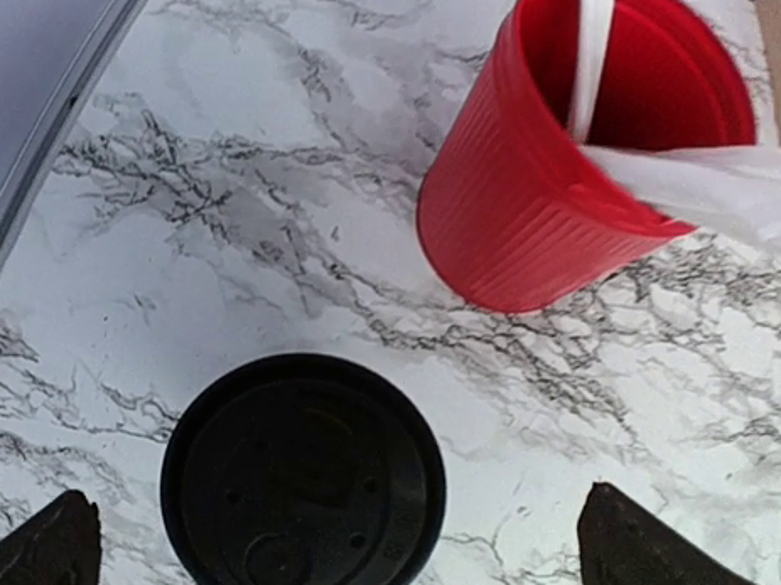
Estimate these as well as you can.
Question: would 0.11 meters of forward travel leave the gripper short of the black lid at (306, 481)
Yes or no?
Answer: no

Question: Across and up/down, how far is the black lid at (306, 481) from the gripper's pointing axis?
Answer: left 0.009 meters and down 0.042 meters

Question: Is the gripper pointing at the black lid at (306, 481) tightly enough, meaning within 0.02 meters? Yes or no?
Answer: no

